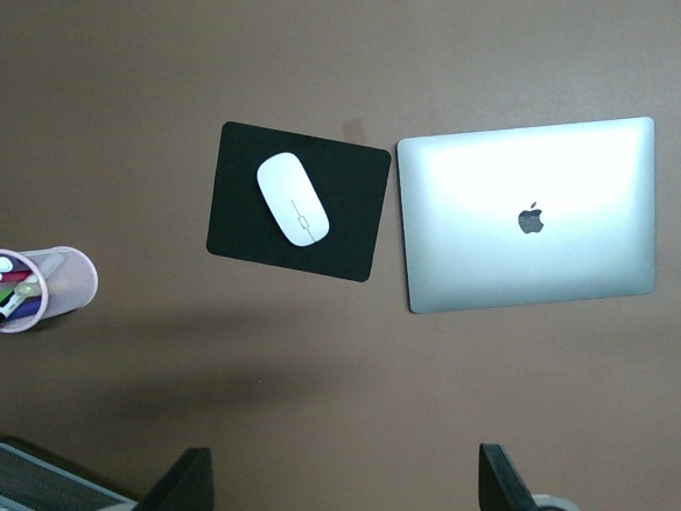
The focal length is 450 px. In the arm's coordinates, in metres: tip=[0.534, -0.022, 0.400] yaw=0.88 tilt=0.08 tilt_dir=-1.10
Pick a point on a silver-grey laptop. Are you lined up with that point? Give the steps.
Silver-grey laptop: at (531, 215)
Spot straight below the gripper: (378, 283)
Error right in the picture ≈ 0.185 m
Error up in the picture ≈ 0.080 m
Picture right, in the arm's axes = (cos(yaw), sin(yaw)) = (cos(0.88), sin(0.88)) = (0.637, 0.771)
Picture up, in the arm's axes = (-sin(yaw), cos(yaw)) = (-0.771, 0.637)
Move = error right * picture right + error up * picture up = 0.185 * (0.637, 0.771) + 0.080 * (-0.771, 0.637) = (0.056, 0.194) m
New position = tip + move = (0.534, -0.022) + (0.056, 0.194) = (0.590, 0.172) m
Distance to move = sqrt(0.056^2 + 0.194^2) = 0.202 m
Lined up (within 0.02 m)? 0.202 >= 0.02, so no
